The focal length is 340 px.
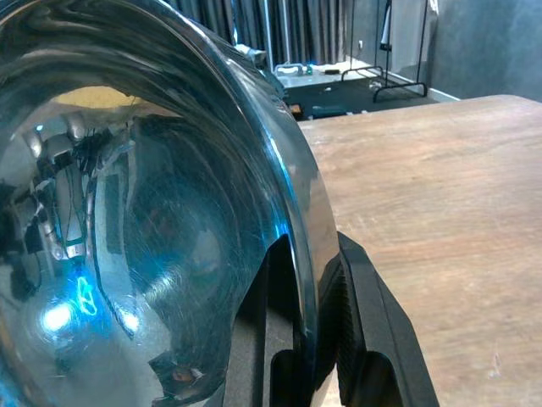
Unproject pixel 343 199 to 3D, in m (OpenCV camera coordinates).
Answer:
(0.082, 0.002, 0.392)

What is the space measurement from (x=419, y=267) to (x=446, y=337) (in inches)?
2.71

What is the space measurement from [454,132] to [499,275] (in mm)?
321

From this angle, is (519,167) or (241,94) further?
(519,167)

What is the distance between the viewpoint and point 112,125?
0.442ft

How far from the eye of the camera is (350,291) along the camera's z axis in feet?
0.239

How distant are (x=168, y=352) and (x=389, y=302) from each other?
9.8 cm

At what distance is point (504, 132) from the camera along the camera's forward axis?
1.655 feet

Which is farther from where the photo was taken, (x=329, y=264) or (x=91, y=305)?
(x=91, y=305)

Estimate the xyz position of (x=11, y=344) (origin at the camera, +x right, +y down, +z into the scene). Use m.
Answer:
(-0.115, 0.064, 0.149)

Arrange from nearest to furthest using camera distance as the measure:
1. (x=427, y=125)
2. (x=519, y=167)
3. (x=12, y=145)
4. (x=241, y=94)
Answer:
1. (x=241, y=94)
2. (x=12, y=145)
3. (x=519, y=167)
4. (x=427, y=125)

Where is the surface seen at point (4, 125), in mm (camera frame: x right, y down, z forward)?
(-110, -29, 139)

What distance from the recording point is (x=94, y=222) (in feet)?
0.474

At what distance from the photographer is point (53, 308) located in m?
0.150

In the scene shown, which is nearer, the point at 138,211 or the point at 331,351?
the point at 331,351

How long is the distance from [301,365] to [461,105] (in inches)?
27.36

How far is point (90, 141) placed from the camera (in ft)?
0.456

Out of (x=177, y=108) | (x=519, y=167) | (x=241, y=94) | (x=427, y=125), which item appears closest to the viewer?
(x=241, y=94)

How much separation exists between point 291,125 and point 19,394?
0.165m

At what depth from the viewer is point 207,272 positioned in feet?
0.412

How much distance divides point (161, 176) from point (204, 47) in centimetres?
7.1

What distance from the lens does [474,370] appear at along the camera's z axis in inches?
8.27

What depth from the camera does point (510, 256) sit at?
29.0 centimetres
